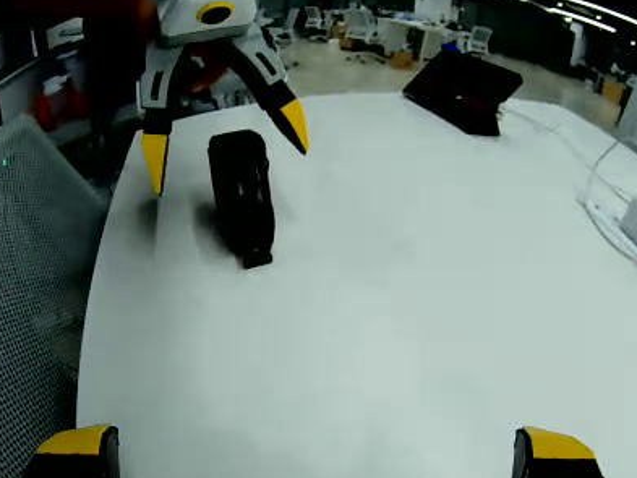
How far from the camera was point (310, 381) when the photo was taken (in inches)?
7.50

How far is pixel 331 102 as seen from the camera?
0.589 metres

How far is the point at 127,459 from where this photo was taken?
0.475 ft

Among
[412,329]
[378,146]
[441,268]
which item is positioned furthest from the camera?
[378,146]

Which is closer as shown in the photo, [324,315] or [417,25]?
[324,315]

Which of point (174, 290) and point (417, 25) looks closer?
point (174, 290)

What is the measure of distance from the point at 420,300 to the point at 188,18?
266 mm

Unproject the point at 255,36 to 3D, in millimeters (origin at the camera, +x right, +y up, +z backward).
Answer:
(-53, 174, -254)

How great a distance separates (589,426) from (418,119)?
0.476 meters

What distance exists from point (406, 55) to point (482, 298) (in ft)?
14.887

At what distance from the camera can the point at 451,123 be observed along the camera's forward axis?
496mm

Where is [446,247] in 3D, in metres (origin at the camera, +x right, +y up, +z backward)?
(0.108, -0.006, -0.276)

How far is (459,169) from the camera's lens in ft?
1.248

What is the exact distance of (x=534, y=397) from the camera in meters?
0.171

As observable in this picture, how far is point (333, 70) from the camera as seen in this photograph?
358.0 cm

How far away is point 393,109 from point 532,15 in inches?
228.30

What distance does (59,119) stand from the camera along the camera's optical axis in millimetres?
954

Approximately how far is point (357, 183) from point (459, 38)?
4.913 m

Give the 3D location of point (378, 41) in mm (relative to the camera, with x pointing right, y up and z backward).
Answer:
(836, 2783, -4197)

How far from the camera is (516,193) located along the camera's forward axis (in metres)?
0.344

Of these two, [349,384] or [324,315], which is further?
[324,315]

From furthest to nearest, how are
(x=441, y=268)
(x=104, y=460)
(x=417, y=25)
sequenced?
(x=417, y=25), (x=441, y=268), (x=104, y=460)

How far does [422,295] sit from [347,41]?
501.1 cm
